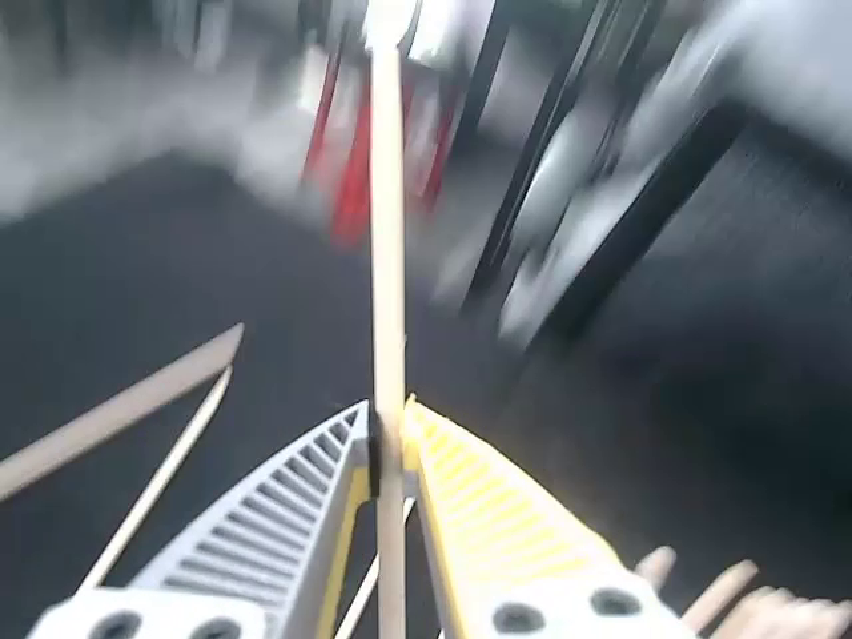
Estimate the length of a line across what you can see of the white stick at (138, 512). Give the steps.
True span ≈ 14.8 cm
Edges: (87, 589), (230, 375)
Apparent span = √((230 - 87)² + (589 - 375)²) = 257 px
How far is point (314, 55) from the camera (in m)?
2.188
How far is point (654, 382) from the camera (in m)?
0.624
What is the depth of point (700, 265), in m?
0.519
